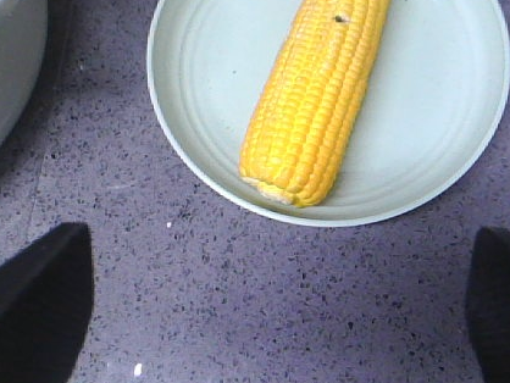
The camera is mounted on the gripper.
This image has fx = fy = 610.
Along the tool axis, the plate at pixel (428, 118) sits beyond the tool tip by 0.211 metres.
Measured along the approach axis, the fingertips are short of the corn by 0.164 metres.
For the fingers to line up with the plate at pixel (428, 118), the hand should shift 0.080 metres right.
Taken left-right from the claw, the corn is located 0.004 metres right.
